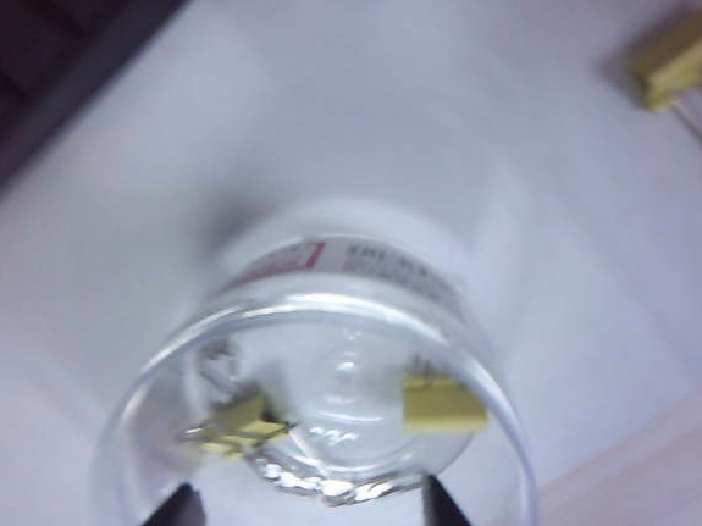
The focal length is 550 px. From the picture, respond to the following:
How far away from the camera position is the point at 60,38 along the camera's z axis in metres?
0.14

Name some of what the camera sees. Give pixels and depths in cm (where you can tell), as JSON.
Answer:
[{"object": "white tabletop", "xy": [331, 115], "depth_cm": 16.2}, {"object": "round transparent plastic box", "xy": [319, 407]}]

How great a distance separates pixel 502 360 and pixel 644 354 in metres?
0.04

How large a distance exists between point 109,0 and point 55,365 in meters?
0.12

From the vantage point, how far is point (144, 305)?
7.24 inches

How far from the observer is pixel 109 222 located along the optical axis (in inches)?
6.97

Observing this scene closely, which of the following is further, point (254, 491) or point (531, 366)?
point (254, 491)

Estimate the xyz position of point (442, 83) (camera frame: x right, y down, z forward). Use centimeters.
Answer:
(2.6, -5.1, 15.7)

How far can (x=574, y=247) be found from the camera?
16.6cm

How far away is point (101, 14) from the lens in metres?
0.14

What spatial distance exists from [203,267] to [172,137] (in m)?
0.04

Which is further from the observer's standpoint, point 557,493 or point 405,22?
point 557,493

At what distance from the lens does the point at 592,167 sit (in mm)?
159

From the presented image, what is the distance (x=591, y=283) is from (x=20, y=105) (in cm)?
16.9

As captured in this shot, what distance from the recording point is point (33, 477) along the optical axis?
20.7cm

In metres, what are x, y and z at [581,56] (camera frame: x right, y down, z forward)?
(0.063, -0.056, 0.152)

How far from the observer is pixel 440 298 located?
0.562 ft
